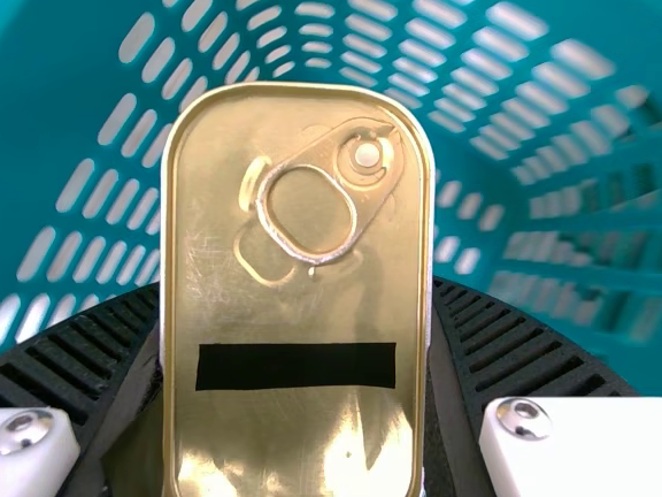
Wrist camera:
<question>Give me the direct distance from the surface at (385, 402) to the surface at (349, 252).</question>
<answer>3.4 cm</answer>
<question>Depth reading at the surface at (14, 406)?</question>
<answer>7.2 cm</answer>
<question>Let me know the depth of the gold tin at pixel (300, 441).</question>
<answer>9.6 cm</answer>
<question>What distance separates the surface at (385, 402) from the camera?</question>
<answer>9.8 cm</answer>
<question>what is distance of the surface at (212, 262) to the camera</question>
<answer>9.5 cm</answer>
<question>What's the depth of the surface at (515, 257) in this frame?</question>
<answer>29.0 cm</answer>
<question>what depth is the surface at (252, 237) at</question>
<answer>9.6 cm</answer>
